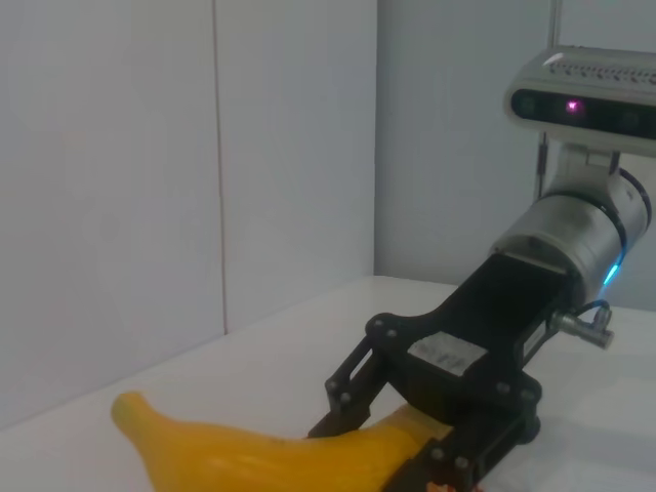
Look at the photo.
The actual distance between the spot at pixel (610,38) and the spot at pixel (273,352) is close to 564 millimeters.
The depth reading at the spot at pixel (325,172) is 857 millimeters.
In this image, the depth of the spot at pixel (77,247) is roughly 538 millimeters.
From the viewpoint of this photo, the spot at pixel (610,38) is 780 millimeters away.
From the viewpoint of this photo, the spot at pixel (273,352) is 666 millimeters away.
